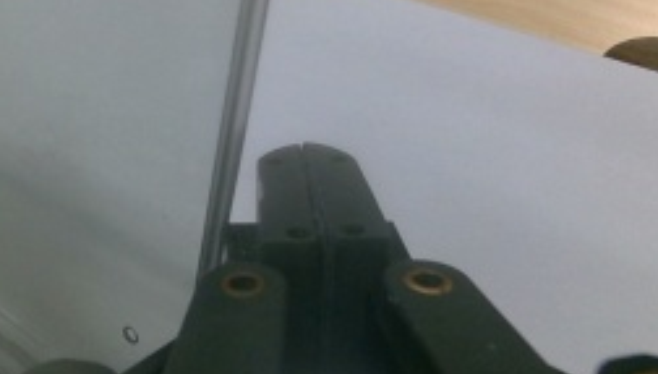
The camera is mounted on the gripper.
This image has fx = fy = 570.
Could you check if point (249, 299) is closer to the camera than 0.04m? nope
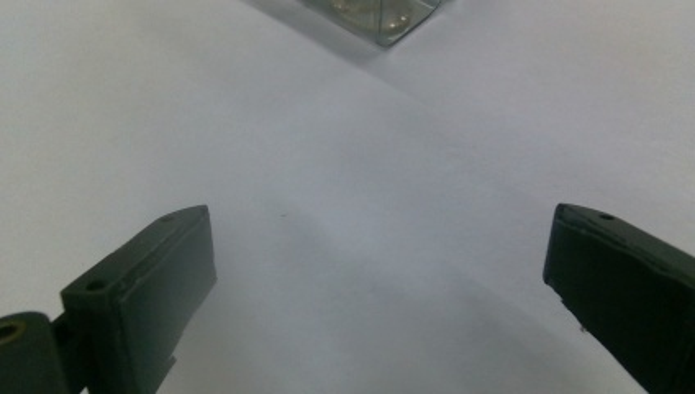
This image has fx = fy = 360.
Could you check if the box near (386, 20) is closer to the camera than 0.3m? yep
